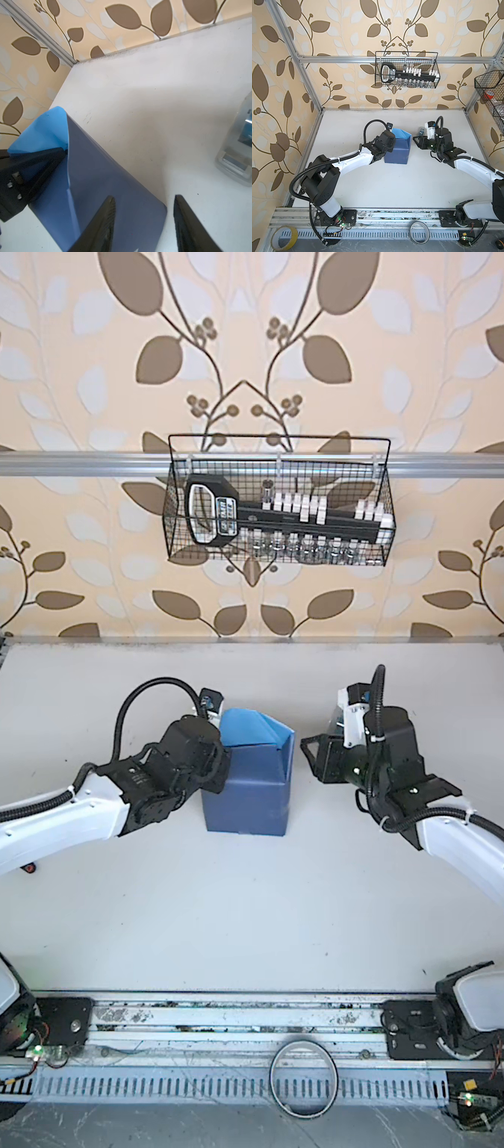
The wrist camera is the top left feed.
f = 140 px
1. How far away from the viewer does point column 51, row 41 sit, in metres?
0.691
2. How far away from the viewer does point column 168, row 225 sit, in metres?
0.212
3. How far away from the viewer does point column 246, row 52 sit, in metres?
0.248
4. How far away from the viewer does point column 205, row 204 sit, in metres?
0.194
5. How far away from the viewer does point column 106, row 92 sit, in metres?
0.469
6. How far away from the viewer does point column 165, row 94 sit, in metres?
0.323
